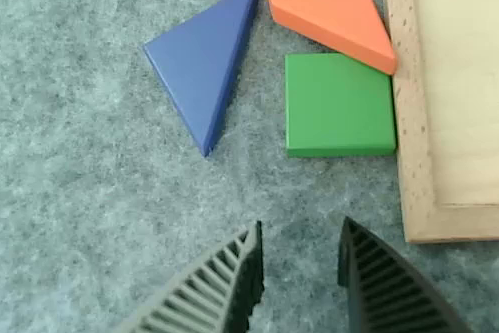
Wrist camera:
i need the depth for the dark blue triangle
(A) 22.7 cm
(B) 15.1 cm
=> (B)
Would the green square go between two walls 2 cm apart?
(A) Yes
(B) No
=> (B)
